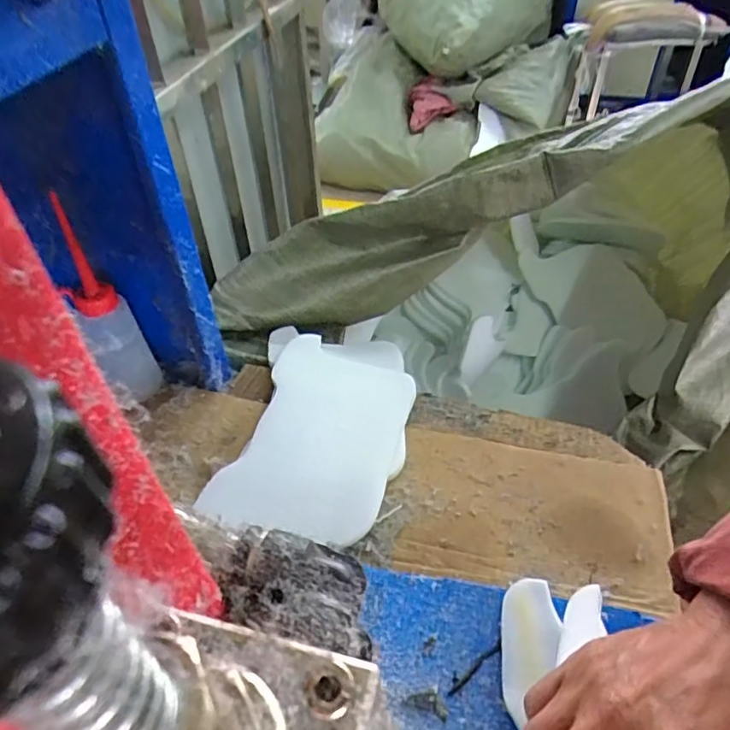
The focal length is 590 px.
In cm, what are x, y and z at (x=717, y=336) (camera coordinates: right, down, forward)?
(39.1, -3.2, 65.9)

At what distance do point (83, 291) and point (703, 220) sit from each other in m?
0.849

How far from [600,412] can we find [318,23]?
87.29 inches

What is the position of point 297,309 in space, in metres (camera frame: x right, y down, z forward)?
(-0.074, -0.061, 0.655)

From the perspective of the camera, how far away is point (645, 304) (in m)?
0.945

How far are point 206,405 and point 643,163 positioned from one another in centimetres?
68.6

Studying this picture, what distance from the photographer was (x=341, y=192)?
6.822 feet

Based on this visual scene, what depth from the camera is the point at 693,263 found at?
36.48 inches

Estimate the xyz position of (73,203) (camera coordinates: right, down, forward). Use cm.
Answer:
(-22.9, -12.7, 46.8)

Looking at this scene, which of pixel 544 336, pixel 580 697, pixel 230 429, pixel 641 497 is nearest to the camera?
pixel 580 697

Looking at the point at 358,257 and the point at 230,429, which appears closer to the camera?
the point at 230,429

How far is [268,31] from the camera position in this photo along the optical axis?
78.0cm

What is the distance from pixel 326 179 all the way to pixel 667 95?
1.332 m

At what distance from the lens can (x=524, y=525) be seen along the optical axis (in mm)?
444

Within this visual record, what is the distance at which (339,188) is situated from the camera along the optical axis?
6.864ft

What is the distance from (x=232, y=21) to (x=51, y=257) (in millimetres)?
424

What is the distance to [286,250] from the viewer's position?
668mm

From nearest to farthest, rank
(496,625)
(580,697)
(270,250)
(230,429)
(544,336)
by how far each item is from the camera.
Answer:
(580,697) < (496,625) < (230,429) < (270,250) < (544,336)

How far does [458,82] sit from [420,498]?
6.238ft

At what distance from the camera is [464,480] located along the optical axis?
472 mm

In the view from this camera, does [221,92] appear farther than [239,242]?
No

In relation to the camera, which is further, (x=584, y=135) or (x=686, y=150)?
(x=686, y=150)

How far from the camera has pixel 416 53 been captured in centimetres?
208.7
